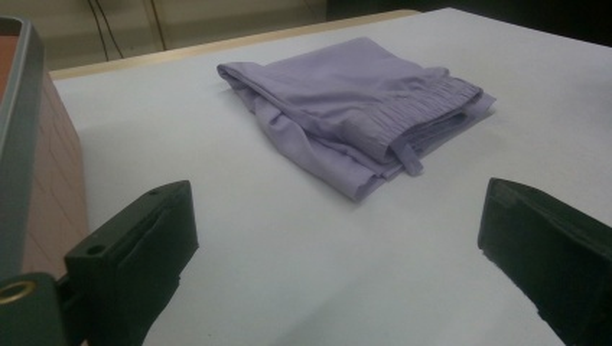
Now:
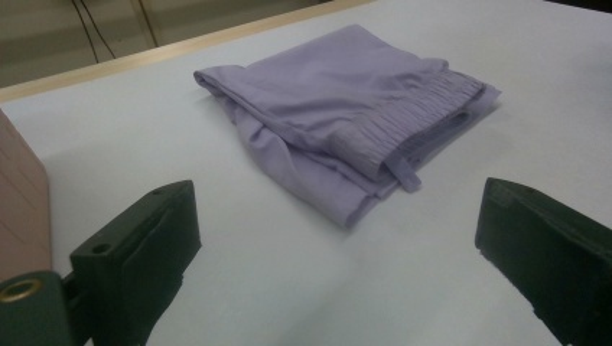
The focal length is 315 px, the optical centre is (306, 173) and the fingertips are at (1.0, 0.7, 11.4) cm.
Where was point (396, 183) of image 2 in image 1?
[400, 167]
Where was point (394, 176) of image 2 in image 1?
[399, 160]
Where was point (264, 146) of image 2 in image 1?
[282, 129]
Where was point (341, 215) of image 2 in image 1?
[351, 187]
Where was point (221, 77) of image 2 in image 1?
[243, 70]
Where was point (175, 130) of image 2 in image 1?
[197, 115]
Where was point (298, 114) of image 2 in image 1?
[313, 104]
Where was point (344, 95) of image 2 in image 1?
[355, 90]
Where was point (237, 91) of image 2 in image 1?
[258, 82]
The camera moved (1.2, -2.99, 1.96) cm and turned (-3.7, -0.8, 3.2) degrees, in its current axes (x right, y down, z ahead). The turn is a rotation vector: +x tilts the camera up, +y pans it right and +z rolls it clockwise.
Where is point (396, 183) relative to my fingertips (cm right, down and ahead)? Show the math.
Same point in image 1: (400, 167)
Lens distortion: small
With the camera's turn undone = (400, 167) rotated by (3.7, 0.8, -3.2) degrees = (404, 141)
Disparity in y = 141 - 183 = -42 px
Pixels from centre = 141 - 173 = -32 px
Depth = (focal length · move down - pixels from centre · move ahead) / disparity = (315 · (-2.99) - (-32) · 1.96) / (-42) = (-941.85 - (-62.72)) / (-42) = -879.13 / (-42) = 20.9 cm
Right of the camera = (x - centre x) · depth / focal length = (396 - 306) · 20.9 / 315 = 6.0 cm
Down from the camera = (y - centre y) · depth / focal length = (183 - 173) · 20.9 / 315 = 0.7 cm
From the fingertips = (right, down, depth) - fingertips = (6.0, 0.7, 20.9) - (1.0, 0.7, 11.4) = (5.0, 0.0, 9.5) cm
Between the fingers? no
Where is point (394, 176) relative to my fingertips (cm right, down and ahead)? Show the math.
Same point in image 1: (399, 160)
Lens distortion: small
With the camera's turn undone = (399, 160) rotated by (3.7, 0.8, -3.2) degrees = (403, 134)
Disparity in y = 134 - 176 = -42 px
Pixels from centre = 134 - 173 = -39 px
Depth = (focal length · move down - pixels from centre · move ahead) / disparity = (315 · (-2.99) - (-39) · 1.96) / (-42) = (-941.85 - (-76.44)) / (-42) = -865.41 / (-42) = 20.6 cm
Right of the camera = (x - centre x) · depth / focal length = (394 - 306) · 20.6 / 315 = 5.8 cm
Down from the camera = (y - centre y) · depth / focal length = (176 - 173) · 20.6 / 315 = 0.2 cm
From the fingertips = (right, down, depth) - fingertips = (5.8, 0.2, 20.6) - (1.0, 0.7, 11.4) = (4.8, -0.5, 9.2) cm
Between the fingers? no
